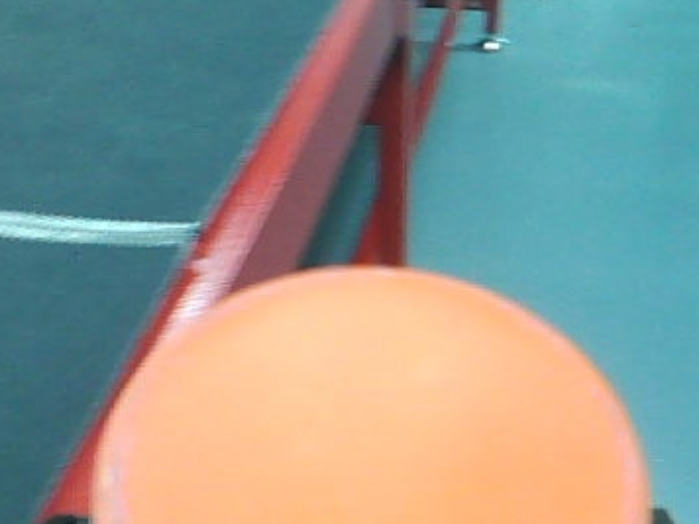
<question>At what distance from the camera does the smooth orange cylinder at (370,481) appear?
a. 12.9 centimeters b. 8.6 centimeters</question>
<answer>b</answer>
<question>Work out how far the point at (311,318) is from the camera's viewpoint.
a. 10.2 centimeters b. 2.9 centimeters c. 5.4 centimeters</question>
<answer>a</answer>
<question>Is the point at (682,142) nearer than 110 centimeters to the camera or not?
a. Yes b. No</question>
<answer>b</answer>
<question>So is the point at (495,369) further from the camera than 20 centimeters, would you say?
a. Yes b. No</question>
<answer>b</answer>
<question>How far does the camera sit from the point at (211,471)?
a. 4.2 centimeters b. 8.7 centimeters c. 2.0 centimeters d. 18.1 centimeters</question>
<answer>b</answer>
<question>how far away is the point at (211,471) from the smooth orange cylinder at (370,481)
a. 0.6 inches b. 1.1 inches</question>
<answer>a</answer>
